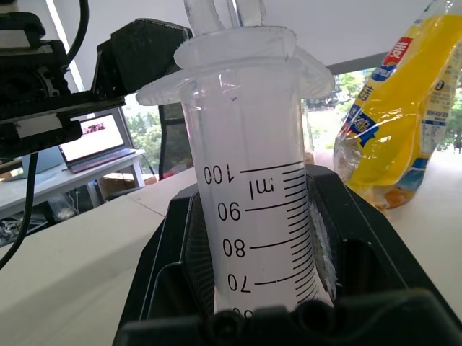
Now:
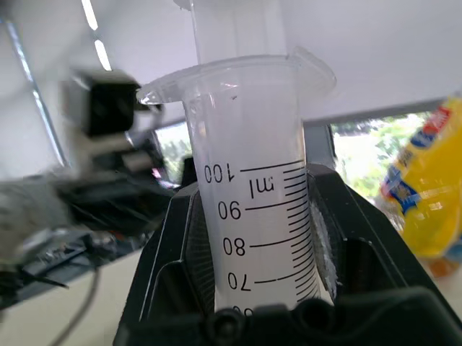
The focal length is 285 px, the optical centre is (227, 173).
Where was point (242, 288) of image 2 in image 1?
moved
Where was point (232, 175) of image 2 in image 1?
moved
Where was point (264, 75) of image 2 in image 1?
moved
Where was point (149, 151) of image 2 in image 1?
moved
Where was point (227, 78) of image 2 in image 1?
moved
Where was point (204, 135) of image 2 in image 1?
moved
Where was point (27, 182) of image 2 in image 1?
out of view
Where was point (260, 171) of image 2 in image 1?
moved
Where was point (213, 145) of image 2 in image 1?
moved
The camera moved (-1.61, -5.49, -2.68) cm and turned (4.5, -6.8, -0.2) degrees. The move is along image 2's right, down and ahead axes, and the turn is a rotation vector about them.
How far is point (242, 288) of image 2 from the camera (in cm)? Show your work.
In image 1: it moved, so can't triangulate
Depth by eye ≈ 8.2 cm
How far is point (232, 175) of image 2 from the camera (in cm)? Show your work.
In image 1: it moved, so can't triangulate
Depth by eye ≈ 7.7 cm
